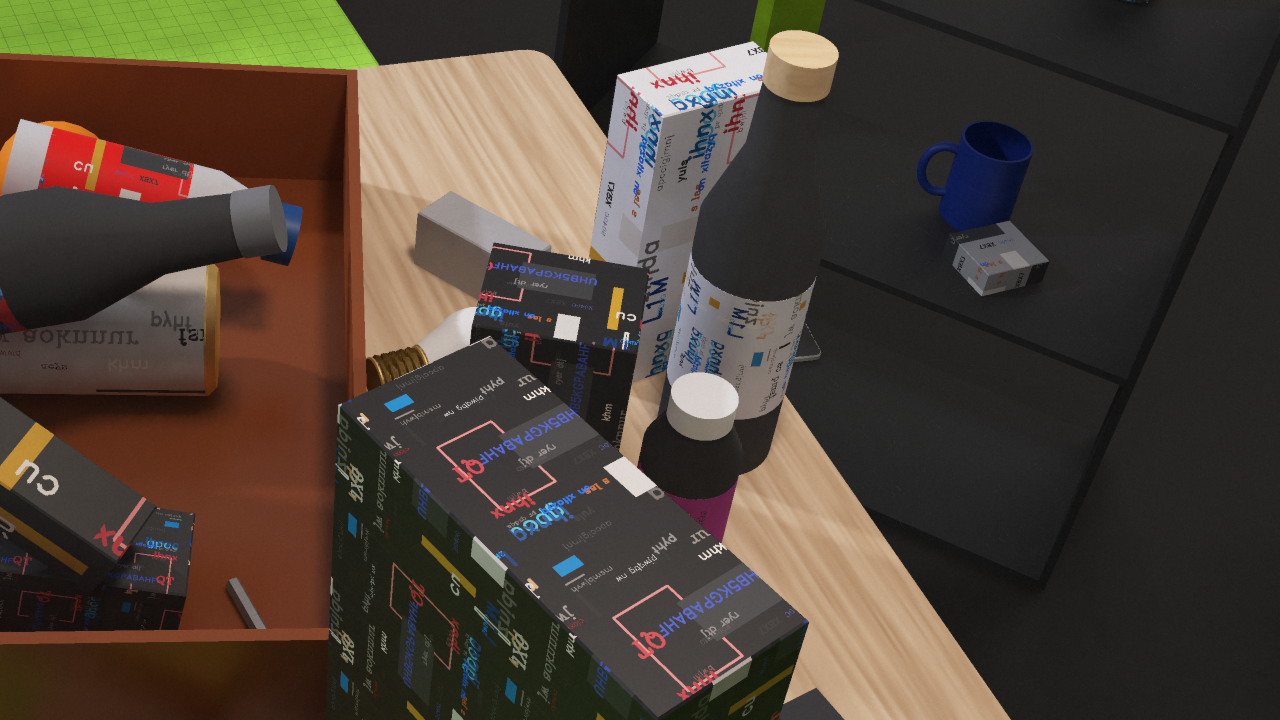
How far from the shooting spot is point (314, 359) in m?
0.902

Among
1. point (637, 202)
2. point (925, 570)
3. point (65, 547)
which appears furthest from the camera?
point (925, 570)

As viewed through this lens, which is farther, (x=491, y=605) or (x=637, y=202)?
(x=637, y=202)

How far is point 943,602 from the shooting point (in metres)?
1.940

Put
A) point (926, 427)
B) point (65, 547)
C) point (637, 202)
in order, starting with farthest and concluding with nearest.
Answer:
point (926, 427)
point (637, 202)
point (65, 547)

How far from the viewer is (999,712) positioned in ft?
2.616

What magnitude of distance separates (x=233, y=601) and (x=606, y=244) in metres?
0.254

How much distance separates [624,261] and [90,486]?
292 millimetres

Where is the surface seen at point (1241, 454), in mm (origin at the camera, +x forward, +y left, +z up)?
(2197, -748, -117)

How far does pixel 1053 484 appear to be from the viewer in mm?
2093

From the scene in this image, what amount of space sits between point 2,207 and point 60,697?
0.215 m

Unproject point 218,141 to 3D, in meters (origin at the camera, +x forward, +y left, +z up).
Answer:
(0.988, 0.236, 0.122)

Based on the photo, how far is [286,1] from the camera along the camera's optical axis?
3.813ft

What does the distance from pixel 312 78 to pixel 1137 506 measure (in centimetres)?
140.7

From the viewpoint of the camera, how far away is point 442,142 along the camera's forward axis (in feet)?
3.495

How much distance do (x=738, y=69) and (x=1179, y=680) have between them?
1.277m

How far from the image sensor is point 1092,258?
75.58 inches

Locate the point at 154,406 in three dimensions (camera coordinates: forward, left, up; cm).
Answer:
(86.1, 23.7, -2.3)

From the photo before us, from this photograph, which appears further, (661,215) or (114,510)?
(661,215)

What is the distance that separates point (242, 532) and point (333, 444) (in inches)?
2.79

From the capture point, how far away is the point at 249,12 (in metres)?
1.146

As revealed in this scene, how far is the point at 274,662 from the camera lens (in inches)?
26.97
